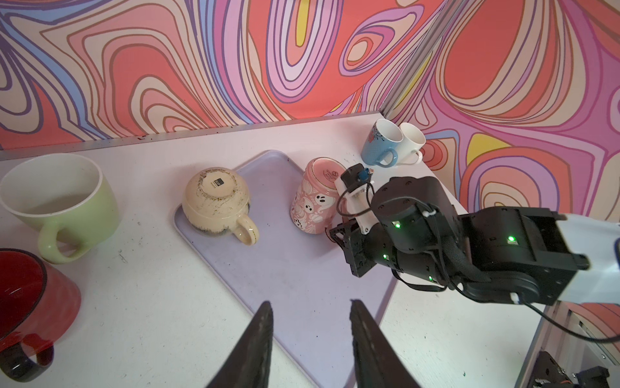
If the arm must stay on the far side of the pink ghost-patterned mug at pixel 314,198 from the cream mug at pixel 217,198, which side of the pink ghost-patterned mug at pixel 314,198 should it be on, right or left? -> right
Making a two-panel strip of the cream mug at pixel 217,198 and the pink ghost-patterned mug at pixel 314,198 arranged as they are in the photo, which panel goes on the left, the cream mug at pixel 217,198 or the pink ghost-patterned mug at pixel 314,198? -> the cream mug
